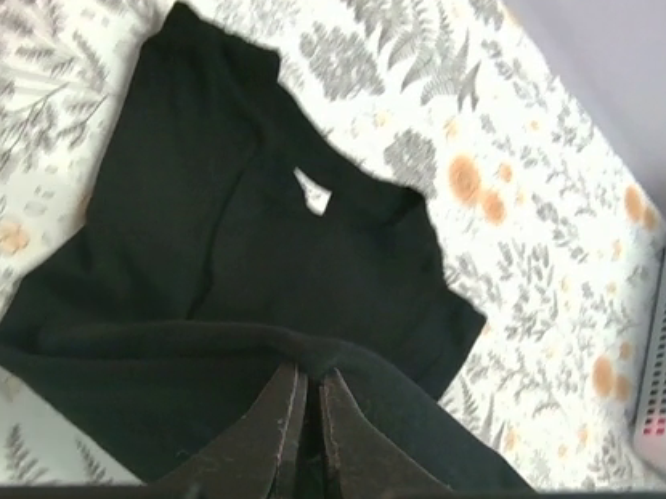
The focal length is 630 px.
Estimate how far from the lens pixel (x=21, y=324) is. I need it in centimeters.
27.1 cm

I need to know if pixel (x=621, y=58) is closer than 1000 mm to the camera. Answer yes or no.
yes

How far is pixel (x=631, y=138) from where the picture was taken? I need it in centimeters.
69.5 cm

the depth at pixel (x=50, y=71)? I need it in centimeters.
30.7 cm

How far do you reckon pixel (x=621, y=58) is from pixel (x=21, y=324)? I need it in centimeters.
58.3 cm

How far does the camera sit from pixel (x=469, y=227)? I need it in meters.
0.504 m

